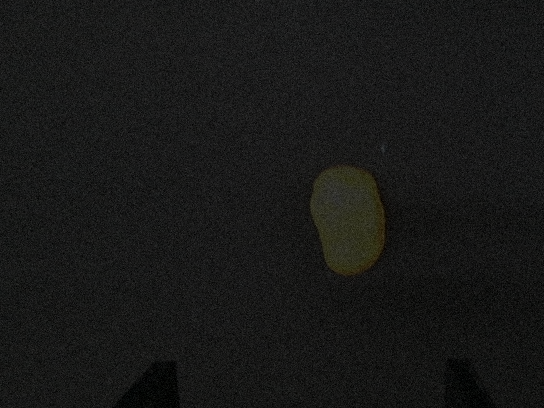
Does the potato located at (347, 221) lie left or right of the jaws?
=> Right, that's it.
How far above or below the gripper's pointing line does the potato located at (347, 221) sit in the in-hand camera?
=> Moving 3.9 centimeters up aligns it.
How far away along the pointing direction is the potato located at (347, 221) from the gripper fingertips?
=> It's 21.6 centimeters.
